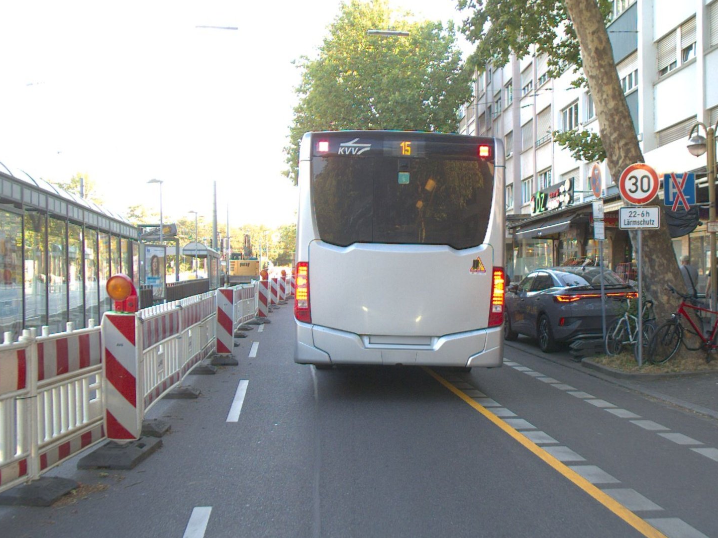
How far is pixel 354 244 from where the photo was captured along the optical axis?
9141mm

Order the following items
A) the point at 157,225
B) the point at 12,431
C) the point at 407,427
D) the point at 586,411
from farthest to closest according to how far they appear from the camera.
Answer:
the point at 157,225
the point at 586,411
the point at 407,427
the point at 12,431

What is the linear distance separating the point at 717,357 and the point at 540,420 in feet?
15.6

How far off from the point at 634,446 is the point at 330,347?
11.6 ft

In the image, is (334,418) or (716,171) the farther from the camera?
(716,171)

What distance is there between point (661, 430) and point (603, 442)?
3.19ft

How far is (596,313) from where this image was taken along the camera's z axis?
12126 millimetres

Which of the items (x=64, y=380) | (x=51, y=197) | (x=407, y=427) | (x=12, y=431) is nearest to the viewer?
(x=12, y=431)

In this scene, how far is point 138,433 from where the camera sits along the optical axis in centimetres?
676

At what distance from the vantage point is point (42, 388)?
559 centimetres

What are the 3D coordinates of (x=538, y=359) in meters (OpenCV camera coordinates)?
(3.29, 1.58, 14.54)

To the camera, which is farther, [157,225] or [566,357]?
[157,225]

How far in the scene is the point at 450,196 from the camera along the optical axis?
30.2 ft

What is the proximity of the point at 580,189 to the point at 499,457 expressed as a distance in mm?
27895

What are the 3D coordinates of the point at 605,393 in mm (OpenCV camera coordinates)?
(3259, 1565, 10447)

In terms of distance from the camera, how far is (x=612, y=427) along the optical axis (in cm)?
802

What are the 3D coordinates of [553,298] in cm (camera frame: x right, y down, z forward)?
(371, 53, 1516)

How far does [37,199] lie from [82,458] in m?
7.41

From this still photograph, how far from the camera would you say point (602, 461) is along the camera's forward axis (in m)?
6.63

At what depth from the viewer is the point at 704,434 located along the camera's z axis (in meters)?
7.78

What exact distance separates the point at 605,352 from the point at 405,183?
6422 mm

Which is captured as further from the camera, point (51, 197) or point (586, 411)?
point (51, 197)

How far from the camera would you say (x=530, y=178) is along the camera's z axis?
42.3 meters
